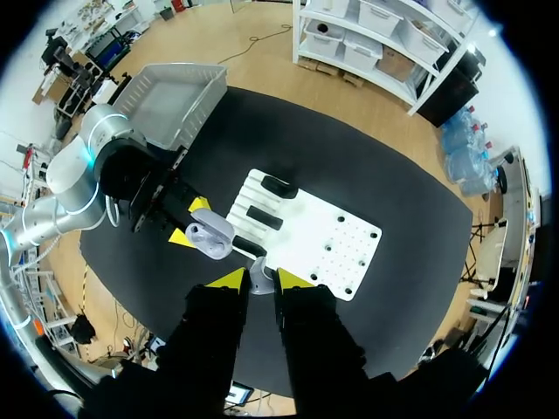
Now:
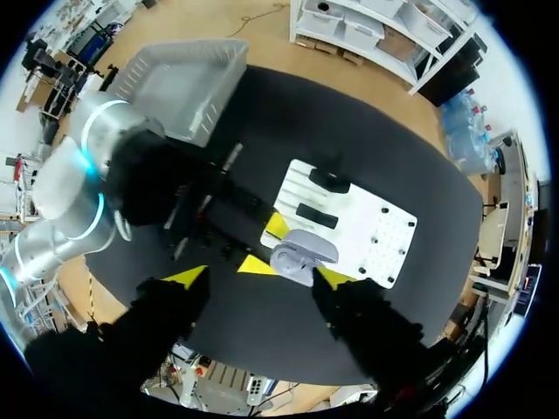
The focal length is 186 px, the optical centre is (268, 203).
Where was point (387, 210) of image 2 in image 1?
[343, 219]
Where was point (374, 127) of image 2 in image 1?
[337, 139]
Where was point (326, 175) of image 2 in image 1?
[277, 182]
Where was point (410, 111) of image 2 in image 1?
[407, 132]
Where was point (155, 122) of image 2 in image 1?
[138, 133]
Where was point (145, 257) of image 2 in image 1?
[128, 243]
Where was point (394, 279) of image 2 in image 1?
[353, 292]
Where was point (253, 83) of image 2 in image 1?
[232, 102]
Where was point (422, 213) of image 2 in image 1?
[390, 225]
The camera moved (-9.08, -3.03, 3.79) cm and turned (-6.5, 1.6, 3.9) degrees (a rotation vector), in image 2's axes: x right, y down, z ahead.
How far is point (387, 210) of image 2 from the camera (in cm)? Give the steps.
In image 1: (343, 219)
Lens distortion: too large to triangulate
Depth ≈ 29.4 cm
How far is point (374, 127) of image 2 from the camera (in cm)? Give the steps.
In image 1: (337, 139)
Lens distortion: too large to triangulate
Depth ≈ 31.7 cm
